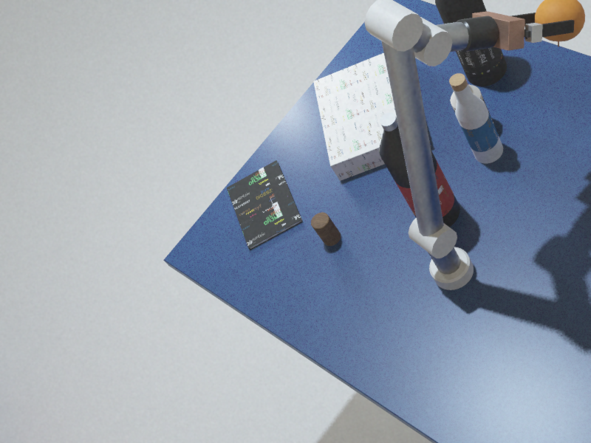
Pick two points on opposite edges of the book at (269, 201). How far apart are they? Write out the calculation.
True size: about 12.8 cm
Edges: (237, 216), (290, 193)
Apparent size = sqrt((290 - 237)^2 + (216 - 193)^2) = 58 px
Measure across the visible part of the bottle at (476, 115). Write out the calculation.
True size: about 5.9 cm
Edges: (459, 124), (488, 111)
Apparent size = sqrt((488 - 459)^2 + (124 - 111)^2) = 32 px
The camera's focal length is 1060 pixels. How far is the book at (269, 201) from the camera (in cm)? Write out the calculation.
Depth = focal length * true size / apparent size = 1060 * 12.8 / 58 = 233.9 cm
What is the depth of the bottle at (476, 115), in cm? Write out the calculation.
Depth = focal length * true size / apparent size = 1060 * 5.9 / 32 = 195.4 cm
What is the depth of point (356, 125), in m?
2.253
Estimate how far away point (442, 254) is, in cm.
190.9
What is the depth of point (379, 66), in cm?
232.0
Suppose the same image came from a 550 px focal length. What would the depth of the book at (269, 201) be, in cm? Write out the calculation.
Depth = focal length * true size / apparent size = 550 * 12.8 / 58 = 121.4 cm
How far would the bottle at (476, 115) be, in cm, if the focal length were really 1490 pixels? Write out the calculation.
Depth = focal length * true size / apparent size = 1490 * 5.9 / 32 = 274.7 cm
